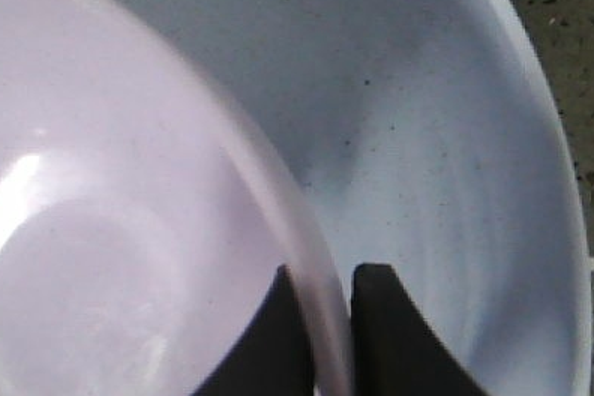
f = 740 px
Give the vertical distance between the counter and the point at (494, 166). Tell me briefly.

It's 1.7 centimetres up.

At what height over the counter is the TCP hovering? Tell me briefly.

The drop is 3.8 centimetres.

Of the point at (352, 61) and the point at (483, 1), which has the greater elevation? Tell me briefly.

The point at (483, 1) is higher.

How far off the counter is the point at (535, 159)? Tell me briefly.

It's 2.3 centimetres up.

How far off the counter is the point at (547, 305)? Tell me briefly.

It's 2.1 centimetres up.

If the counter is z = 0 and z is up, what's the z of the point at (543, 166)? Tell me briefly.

It's 2.4 centimetres up.

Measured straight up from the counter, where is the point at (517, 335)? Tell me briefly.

It's 1.6 centimetres up.

